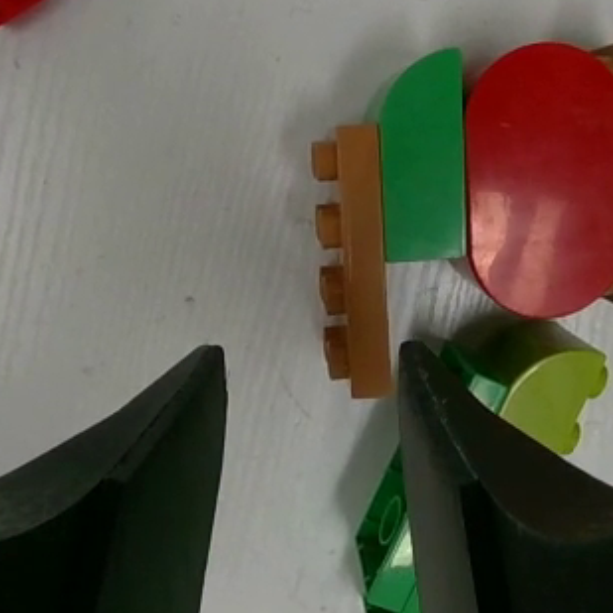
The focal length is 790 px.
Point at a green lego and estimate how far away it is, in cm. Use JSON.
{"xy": [417, 116], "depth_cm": 17.5}
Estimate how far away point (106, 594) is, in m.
0.07
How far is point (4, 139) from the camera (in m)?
0.20
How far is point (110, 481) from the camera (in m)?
0.09
